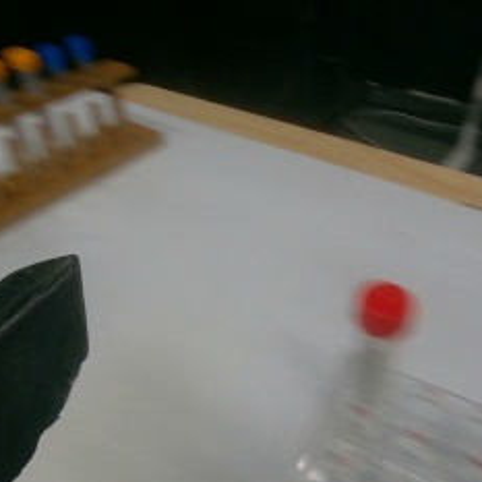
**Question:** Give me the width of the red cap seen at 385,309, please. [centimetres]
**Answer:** Roughly 1.9 cm

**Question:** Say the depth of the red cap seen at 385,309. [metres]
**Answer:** Roughly 0.161 m

